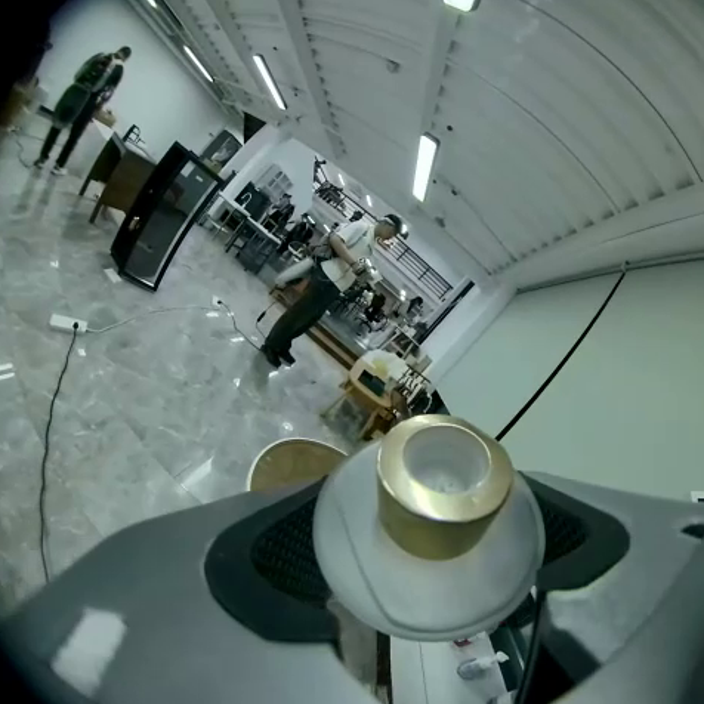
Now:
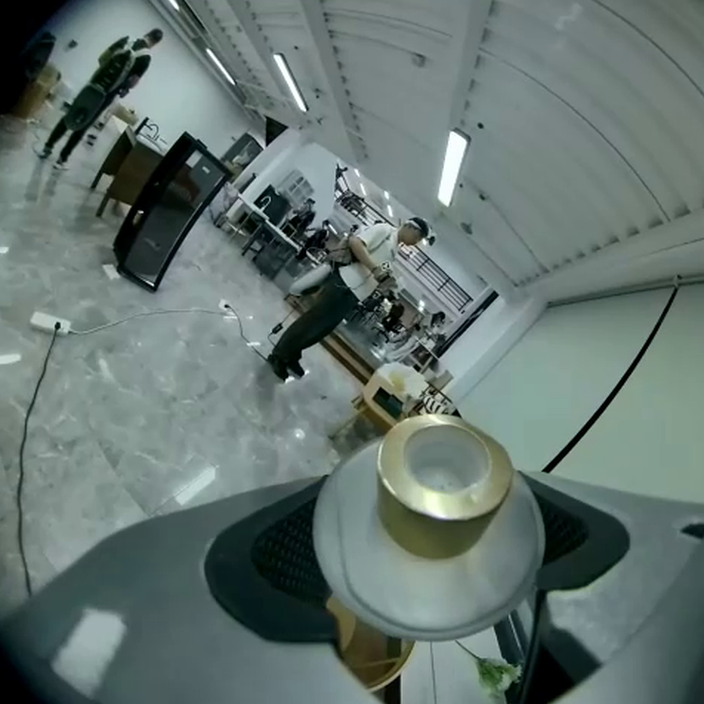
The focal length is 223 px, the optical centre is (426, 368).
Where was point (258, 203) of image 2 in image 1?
[239, 200]
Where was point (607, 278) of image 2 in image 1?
[565, 266]
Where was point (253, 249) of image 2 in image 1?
[236, 245]
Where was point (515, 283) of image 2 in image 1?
[488, 271]
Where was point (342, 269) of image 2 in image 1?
[324, 264]
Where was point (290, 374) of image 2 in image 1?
[282, 362]
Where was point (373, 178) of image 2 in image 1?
[351, 172]
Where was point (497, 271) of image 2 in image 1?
[472, 260]
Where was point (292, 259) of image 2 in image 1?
[274, 254]
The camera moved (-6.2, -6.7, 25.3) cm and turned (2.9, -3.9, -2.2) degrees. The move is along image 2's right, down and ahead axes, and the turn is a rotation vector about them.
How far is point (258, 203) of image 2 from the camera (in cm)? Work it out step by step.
Same point in image 1: (239, 200)
Lens distortion: too large to triangulate
Depth by eye ≈ 315.5 cm
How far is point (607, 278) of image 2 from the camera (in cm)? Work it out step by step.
Same point in image 1: (565, 266)
Lens distortion: too large to triangulate
Depth by eye ≈ 160.2 cm
